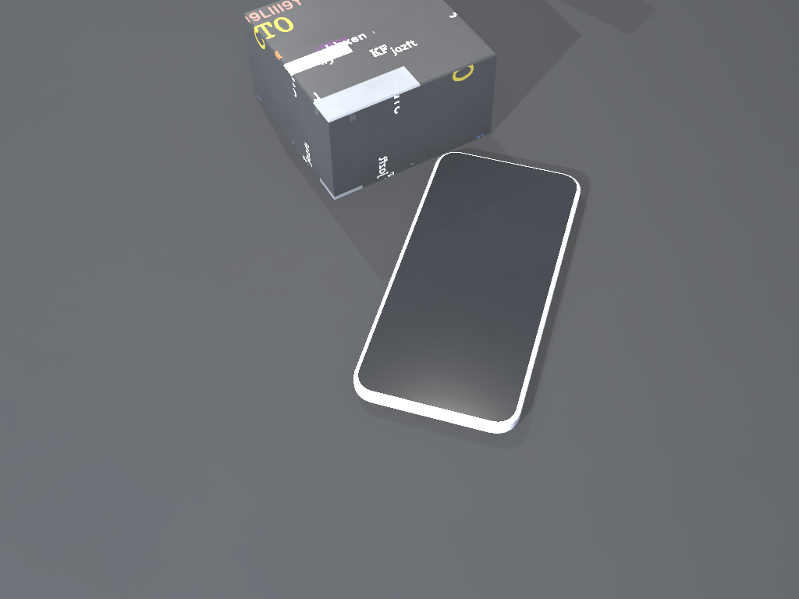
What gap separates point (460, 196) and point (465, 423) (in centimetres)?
13.1

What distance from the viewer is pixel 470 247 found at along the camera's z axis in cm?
53.3

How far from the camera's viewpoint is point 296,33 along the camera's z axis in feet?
1.833

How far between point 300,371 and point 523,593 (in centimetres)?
14.2

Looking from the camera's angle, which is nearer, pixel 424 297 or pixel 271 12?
pixel 424 297

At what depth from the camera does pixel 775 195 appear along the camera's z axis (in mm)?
564

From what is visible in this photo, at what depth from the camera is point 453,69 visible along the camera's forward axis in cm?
54.1

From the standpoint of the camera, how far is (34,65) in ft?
2.064

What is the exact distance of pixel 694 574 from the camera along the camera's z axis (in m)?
0.438

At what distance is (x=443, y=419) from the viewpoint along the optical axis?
0.480m

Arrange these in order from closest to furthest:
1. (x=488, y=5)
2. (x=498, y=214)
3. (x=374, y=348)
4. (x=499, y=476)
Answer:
1. (x=499, y=476)
2. (x=374, y=348)
3. (x=498, y=214)
4. (x=488, y=5)

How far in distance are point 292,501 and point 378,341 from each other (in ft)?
0.278

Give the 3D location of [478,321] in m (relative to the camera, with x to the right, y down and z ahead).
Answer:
(0.037, 0.010, 0.505)

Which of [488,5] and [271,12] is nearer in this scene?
[271,12]

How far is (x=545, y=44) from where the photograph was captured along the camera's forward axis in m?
0.637

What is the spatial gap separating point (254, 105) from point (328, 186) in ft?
0.262

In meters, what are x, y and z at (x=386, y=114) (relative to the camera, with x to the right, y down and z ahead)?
(-0.006, -0.091, 0.537)
